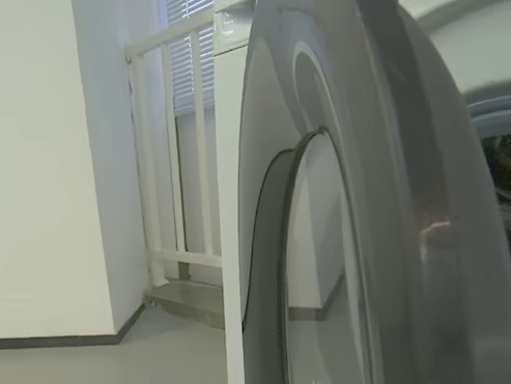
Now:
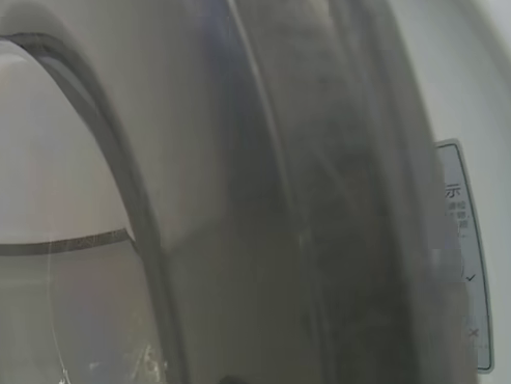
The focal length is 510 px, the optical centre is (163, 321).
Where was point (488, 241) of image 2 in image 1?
out of view
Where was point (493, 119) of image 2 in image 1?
out of view
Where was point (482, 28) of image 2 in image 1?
out of view
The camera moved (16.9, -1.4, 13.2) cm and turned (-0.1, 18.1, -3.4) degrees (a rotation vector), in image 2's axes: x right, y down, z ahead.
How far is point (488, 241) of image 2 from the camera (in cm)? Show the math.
Same point in image 1: out of view, so can't triangulate
Depth ≈ 16.0 cm
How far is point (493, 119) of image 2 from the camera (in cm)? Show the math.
Same point in image 1: out of view, so can't triangulate
Depth ≈ 14.6 cm
